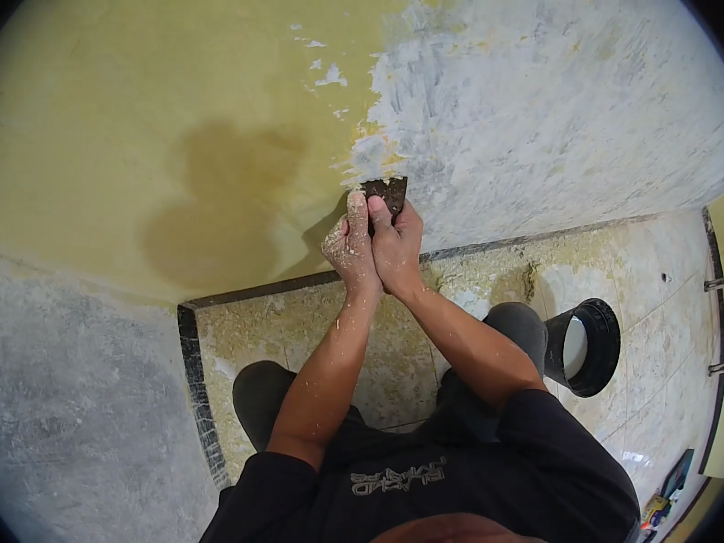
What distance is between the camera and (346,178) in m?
0.296

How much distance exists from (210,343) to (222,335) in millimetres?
53

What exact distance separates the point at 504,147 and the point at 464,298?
0.531 meters

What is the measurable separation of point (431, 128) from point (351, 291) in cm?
21.1

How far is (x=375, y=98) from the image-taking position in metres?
0.185

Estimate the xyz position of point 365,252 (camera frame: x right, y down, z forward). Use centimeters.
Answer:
(0.4, -2.2, 32.2)

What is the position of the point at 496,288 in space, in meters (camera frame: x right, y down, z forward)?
(0.390, 0.048, 0.739)

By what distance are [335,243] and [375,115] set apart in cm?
16.7

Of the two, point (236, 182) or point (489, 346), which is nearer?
point (236, 182)

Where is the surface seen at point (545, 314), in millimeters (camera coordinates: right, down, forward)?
(572, 133, 719)

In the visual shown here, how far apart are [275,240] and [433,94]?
1.069 ft

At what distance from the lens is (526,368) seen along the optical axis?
300 millimetres

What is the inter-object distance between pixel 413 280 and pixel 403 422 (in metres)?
0.540

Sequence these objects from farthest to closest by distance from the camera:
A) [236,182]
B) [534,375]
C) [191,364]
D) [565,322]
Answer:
[191,364] → [565,322] → [534,375] → [236,182]

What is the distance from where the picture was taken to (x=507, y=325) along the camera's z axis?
0.367m

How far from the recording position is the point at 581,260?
74.0 cm

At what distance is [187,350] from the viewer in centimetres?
67.6

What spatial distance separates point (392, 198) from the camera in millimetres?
325

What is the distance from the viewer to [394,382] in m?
0.701

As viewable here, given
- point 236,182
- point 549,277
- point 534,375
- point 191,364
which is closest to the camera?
point 236,182

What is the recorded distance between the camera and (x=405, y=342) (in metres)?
0.726

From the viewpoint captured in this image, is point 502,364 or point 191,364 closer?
point 502,364
